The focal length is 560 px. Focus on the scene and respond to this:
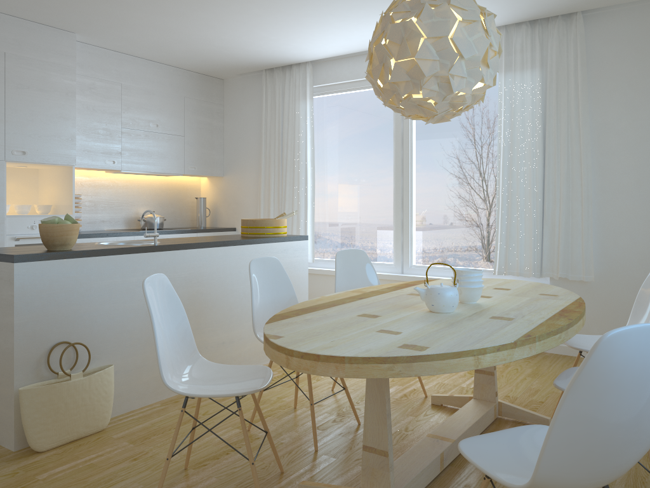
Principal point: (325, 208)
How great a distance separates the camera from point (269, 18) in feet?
14.9

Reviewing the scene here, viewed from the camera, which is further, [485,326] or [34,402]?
[34,402]

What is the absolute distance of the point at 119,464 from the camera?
2.58 meters

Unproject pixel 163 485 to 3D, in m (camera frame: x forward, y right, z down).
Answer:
(2.38, -0.68, 1.17)

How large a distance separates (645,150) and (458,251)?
5.60ft

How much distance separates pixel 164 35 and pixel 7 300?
2974mm

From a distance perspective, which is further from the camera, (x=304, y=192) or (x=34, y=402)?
(x=304, y=192)

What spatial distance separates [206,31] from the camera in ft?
15.9

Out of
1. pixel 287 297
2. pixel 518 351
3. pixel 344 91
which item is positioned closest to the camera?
pixel 518 351

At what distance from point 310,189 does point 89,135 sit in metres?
2.19

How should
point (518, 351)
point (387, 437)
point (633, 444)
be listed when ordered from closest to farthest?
1. point (633, 444)
2. point (518, 351)
3. point (387, 437)

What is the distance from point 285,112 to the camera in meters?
6.04

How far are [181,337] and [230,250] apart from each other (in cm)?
151

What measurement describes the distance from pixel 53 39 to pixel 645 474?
16.6ft

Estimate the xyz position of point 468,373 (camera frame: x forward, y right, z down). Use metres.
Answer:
(4.00, 1.02, 1.17)

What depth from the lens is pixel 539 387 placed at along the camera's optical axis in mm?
3679

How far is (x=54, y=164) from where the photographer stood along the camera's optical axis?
4.77 metres

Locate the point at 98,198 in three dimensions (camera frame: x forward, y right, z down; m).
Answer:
(5.74, -2.32, -0.10)

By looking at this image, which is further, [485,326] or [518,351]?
[485,326]

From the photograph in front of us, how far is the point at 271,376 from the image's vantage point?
92.8 inches

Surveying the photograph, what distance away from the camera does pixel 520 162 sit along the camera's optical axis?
462cm

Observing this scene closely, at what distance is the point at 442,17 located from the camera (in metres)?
2.42

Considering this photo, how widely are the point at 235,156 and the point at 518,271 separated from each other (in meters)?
3.47
